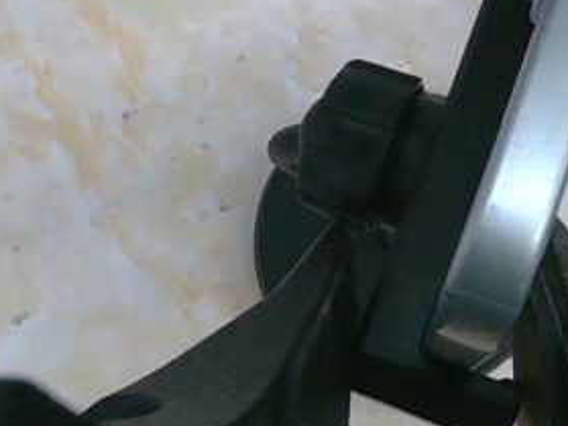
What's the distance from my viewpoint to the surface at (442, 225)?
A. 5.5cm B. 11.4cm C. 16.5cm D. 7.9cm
B. 11.4cm
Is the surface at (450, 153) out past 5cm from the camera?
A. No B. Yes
B. Yes
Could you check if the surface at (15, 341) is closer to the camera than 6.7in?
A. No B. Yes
A. No
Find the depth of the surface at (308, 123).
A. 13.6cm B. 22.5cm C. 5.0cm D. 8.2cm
A. 13.6cm
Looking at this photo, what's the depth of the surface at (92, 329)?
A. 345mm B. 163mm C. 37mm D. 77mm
A. 345mm
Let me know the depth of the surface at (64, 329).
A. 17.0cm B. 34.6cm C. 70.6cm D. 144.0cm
B. 34.6cm
